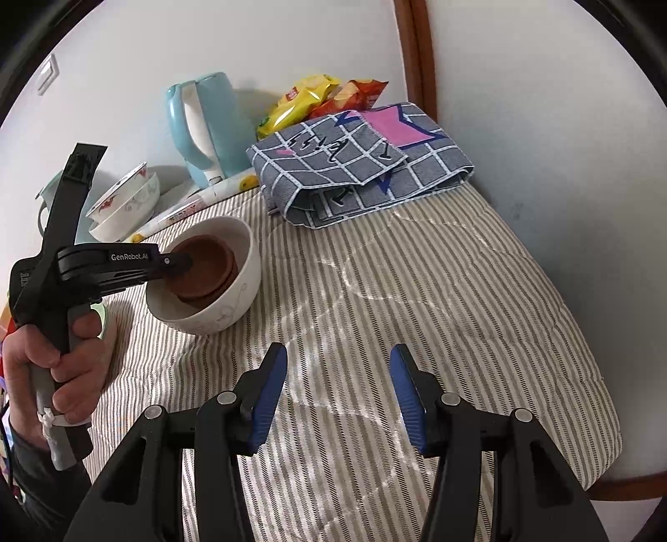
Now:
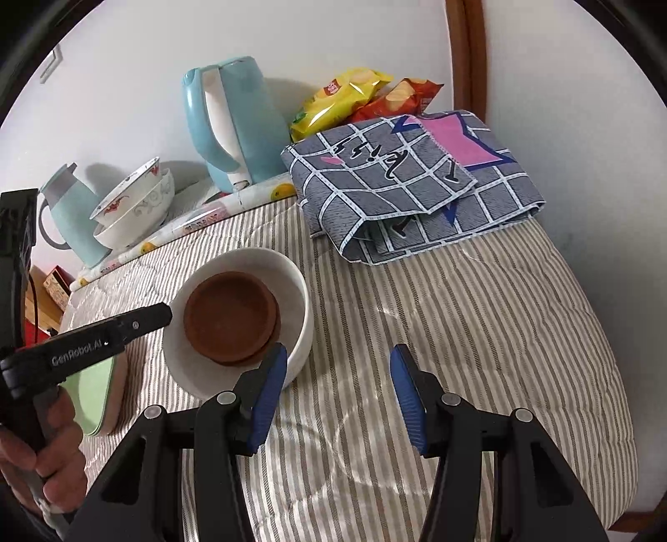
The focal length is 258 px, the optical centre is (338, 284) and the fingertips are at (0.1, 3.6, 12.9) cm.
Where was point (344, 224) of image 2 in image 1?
[286, 194]
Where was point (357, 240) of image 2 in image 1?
[303, 210]
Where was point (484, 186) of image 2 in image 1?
[416, 160]
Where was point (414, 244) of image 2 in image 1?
[351, 210]
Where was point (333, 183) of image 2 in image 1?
[281, 167]
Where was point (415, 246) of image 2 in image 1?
[352, 212]
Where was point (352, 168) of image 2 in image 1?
[301, 156]
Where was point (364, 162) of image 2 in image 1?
[311, 151]
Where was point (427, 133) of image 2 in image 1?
[365, 122]
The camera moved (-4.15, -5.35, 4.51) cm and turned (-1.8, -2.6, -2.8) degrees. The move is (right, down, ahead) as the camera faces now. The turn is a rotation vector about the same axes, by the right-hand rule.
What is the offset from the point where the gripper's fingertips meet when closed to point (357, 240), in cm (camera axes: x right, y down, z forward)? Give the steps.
Same point in image 1: (303, 210)
Lens distortion: small
Without the rotation = (303, 210) rotated by (1.8, 2.6, 2.8) degrees = (318, 200)
Shift in y = 200 - 240 = -40 px
Pixels from centre = 200 - 284 = -84 px
Depth = (focal length * move down - pixels from centre * move ahead) / shift = (258 * (-5.35) - (-84) * 4.51) / (-40) = (-1380.3 - (-378.84)) / (-40) = -1001.46 / (-40) = 25.0 cm
Right of the camera = (x - centre x) * depth / focal length = (357 - 338) * 25.0 / 258 = 1.8 cm
Down from the camera = (y - centre y) * depth / focal length = (240 - 284) * 25.0 / 258 = -4.3 cm
Offset = (right, down, depth) - fingertips = (1.8, -4.3, 25.0) - (0.1, 3.6, 12.9) = (1.7, -7.9, 12.1) cm
Would closing now pinch that exact spot? no
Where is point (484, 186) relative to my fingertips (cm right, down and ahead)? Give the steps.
Same point in image 1: (416, 160)
Lens distortion: too large to triangulate
Depth by eye: about 23.6 cm
Right of the camera: about 16.1 cm
Down from the camera: about -10.7 cm
Offset = (right, down, depth) - fingertips = (16.1, -10.7, 23.6) - (0.1, 3.6, 12.9) = (16.0, -14.3, 10.7) cm
Would closing now pinch that exact spot? no
